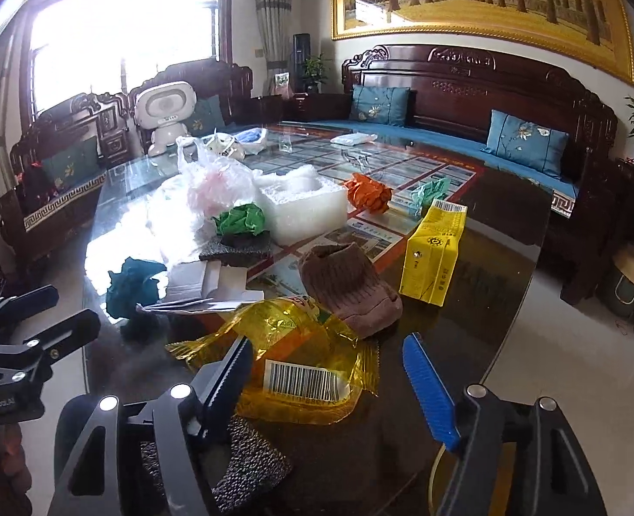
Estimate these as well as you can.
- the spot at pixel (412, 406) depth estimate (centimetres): 13.7
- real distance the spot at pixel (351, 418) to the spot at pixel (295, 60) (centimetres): 269.4
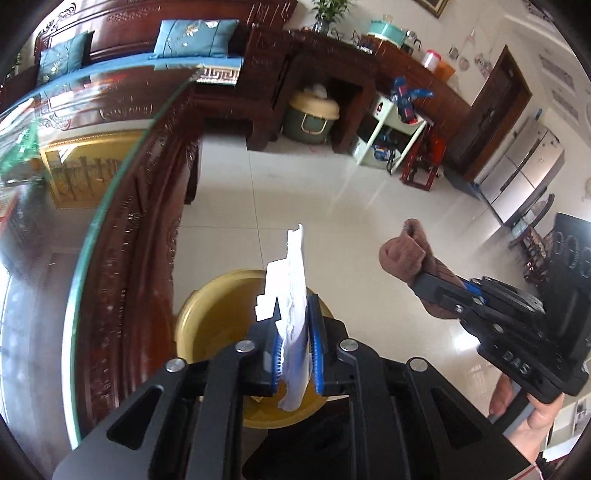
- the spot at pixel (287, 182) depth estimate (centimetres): 106.5
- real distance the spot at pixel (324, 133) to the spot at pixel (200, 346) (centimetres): 134.2
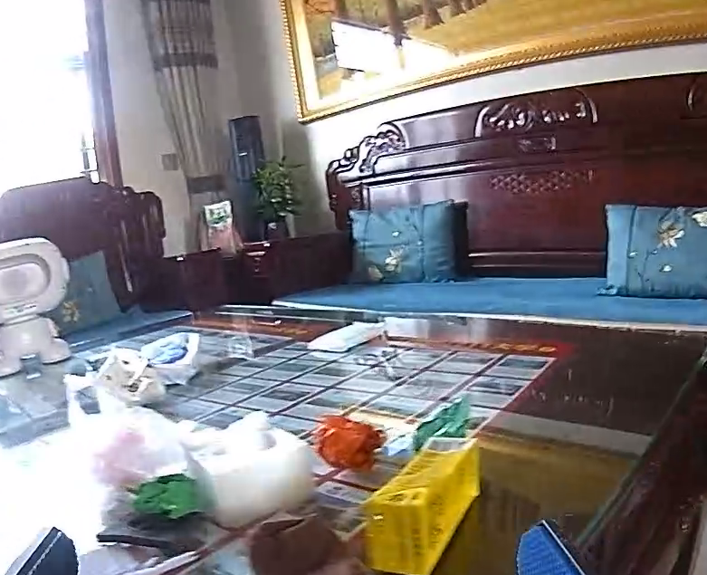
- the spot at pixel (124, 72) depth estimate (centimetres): 262.0
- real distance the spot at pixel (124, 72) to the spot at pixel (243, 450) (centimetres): 275.9
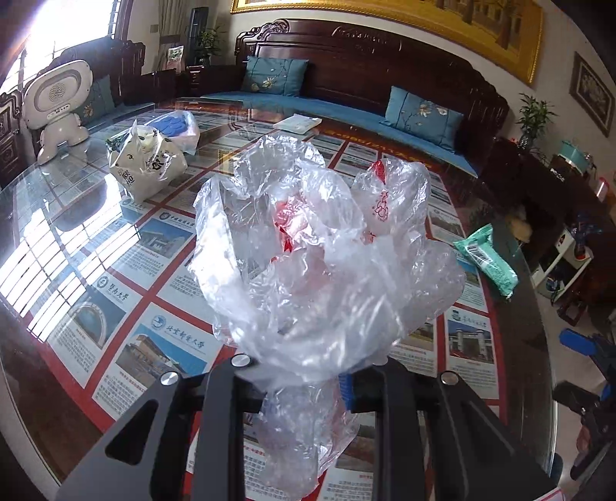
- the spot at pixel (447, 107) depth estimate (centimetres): 115.4
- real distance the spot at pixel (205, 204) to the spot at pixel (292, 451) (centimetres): 11.6
